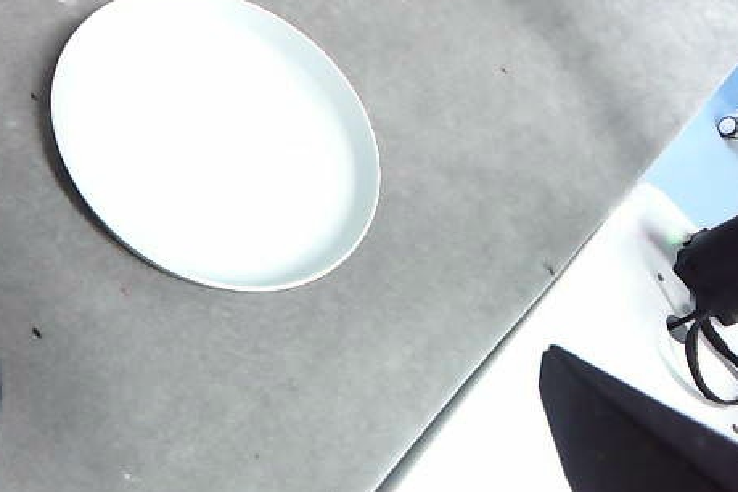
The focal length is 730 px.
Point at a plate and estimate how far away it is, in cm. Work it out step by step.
Location: (216, 140)
Edge pixels: (75, 35), (356, 246)
Apparent span = sqrt((356 - 75)^2 + (246 - 35)^2) = 351 px
Real span ≈ 18.7 cm
Distance from the camera = focal length * real span / apparent span = 730 * 18.7 / 351 = 38.9 cm
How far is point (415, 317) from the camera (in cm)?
41.2
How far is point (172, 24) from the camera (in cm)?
42.4
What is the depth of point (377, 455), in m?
0.363
